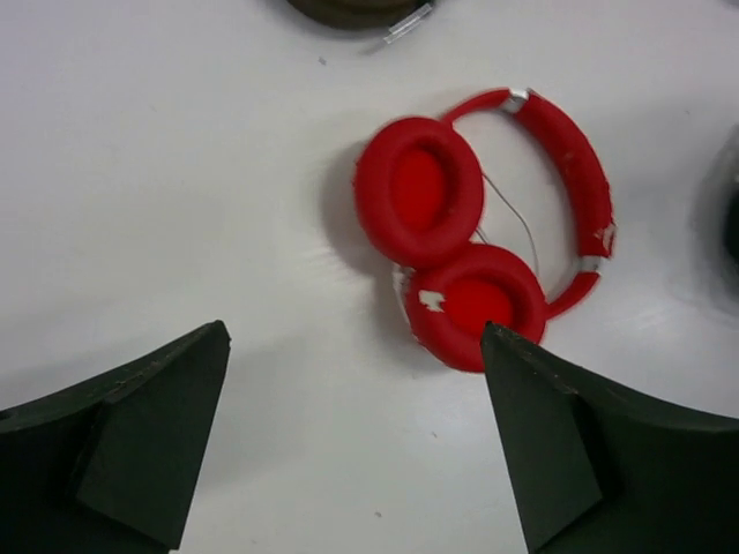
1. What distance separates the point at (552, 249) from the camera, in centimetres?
I'd say 35.1 centimetres.
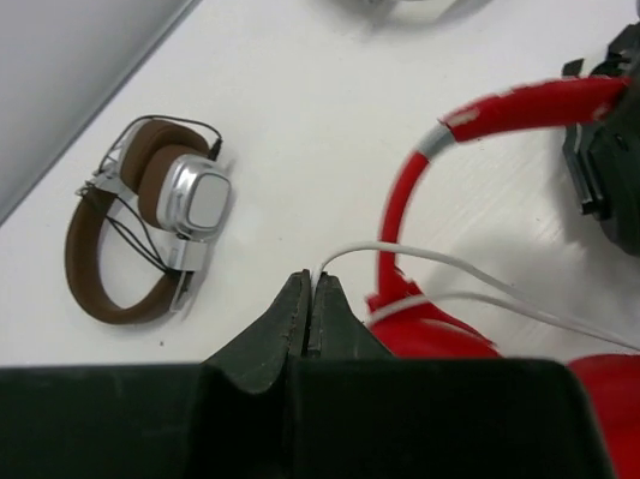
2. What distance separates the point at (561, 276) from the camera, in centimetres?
I'd say 31.7 centimetres.
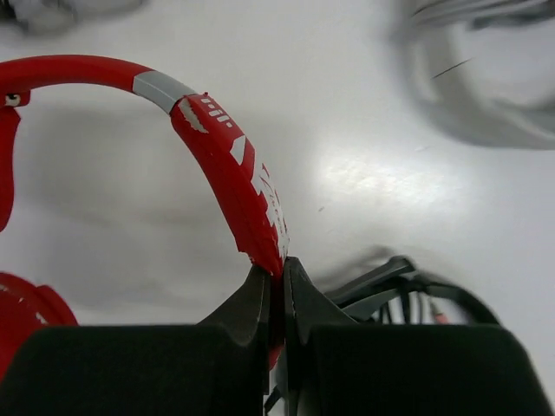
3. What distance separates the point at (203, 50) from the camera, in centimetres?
I'd say 28.2 centimetres.
